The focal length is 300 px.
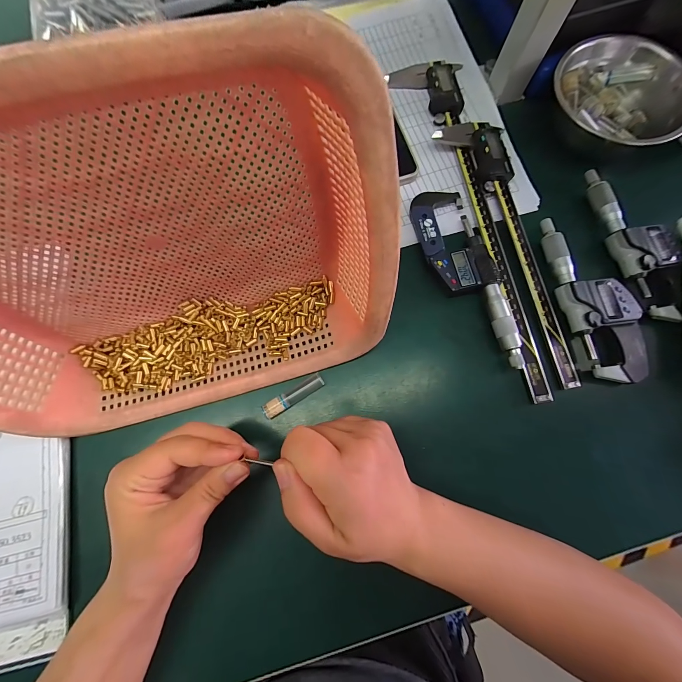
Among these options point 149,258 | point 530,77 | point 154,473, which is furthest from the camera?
point 530,77

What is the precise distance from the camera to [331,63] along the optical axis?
9.8cm

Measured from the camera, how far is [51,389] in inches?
9.45

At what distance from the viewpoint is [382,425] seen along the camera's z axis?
20.2 centimetres

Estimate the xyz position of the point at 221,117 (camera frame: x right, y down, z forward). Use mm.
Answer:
(-62, -115, 156)

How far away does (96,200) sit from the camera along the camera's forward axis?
0.179 m

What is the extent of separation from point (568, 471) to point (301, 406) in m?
0.240

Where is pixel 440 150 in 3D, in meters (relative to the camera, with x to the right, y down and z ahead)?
(0.106, -0.204, 0.324)

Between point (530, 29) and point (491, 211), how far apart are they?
0.524 ft

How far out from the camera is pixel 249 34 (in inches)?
3.48

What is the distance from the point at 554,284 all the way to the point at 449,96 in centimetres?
22.9

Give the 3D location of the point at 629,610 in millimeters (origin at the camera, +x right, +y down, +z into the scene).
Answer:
(179, 167, 188)

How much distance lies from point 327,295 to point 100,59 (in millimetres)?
198

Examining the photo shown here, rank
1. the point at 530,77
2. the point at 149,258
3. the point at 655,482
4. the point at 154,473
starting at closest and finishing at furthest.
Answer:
the point at 154,473, the point at 149,258, the point at 655,482, the point at 530,77

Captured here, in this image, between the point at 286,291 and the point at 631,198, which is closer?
the point at 286,291

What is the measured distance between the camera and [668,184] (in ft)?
1.053

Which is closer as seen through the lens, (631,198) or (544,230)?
(544,230)

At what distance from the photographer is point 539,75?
1.032 ft

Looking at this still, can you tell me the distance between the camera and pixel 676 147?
1.034 feet

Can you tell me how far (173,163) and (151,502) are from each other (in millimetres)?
194

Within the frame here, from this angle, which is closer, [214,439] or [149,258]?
[214,439]

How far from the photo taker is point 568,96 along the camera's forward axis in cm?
29.9

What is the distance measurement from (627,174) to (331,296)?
0.354 meters
